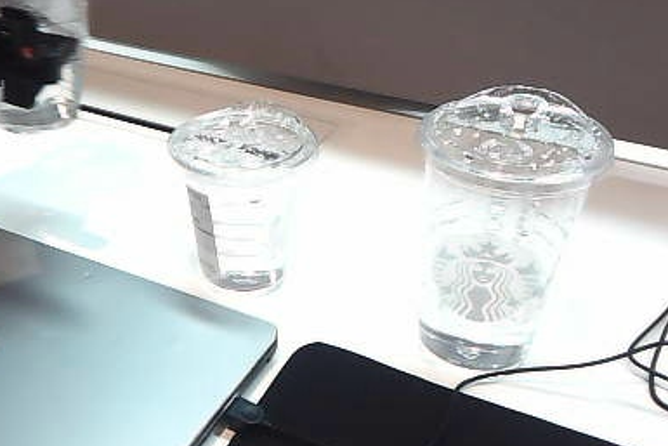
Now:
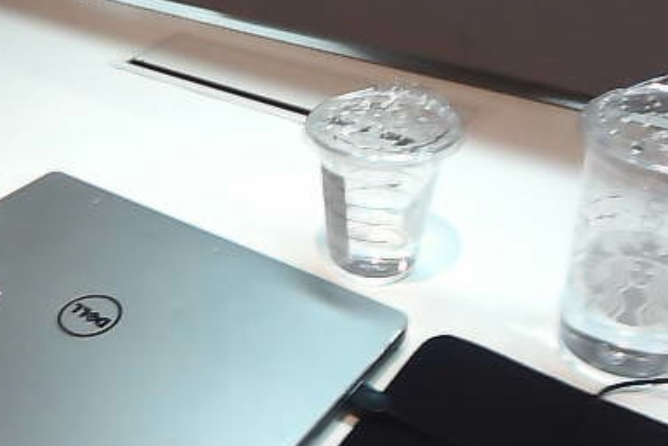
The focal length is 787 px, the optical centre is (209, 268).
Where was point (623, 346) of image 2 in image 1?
[476, 341]
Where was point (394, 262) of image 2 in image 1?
[266, 275]
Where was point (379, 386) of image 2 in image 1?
[253, 398]
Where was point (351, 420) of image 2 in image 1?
[227, 434]
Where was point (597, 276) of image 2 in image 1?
[446, 278]
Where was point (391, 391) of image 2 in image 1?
[265, 402]
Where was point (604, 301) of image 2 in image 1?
[454, 300]
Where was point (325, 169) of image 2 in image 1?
[189, 188]
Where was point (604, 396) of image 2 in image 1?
[462, 390]
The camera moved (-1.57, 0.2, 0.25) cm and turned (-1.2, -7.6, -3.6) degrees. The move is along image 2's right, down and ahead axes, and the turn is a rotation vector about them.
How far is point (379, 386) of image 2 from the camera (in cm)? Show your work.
In image 1: (253, 398)
Lens distortion: small
With the camera's turn undone = (253, 398) rotated by (1.2, 7.6, 3.6) degrees = (351, 389)
Disparity in x = 351 - 379 = -28 px
Pixels from centre = 351 - 209 = 142 px
Depth = (focal length · move right - pixels from centre · move ahead) / disparity = (787 · (-1.57) - 142 · 0.25) / (-28) = (-1235.59 - 35.5) / (-28) = -1271.09 / (-28) = 45.4 cm
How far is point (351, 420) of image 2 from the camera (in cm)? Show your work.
In image 1: (227, 434)
Lens distortion: small
With the camera's turn undone = (227, 434) rotated by (1.2, 7.6, 3.6) degrees = (322, 423)
Disparity in x = 322 - 351 = -29 px
Pixels from centre = 322 - 209 = 113 px
Depth = (focal length · move right - pixels from centre · move ahead) / disparity = (787 · (-1.57) - 113 · 0.25) / (-29) = (-1235.59 - 28.25) / (-29) = -1263.84 / (-29) = 43.6 cm
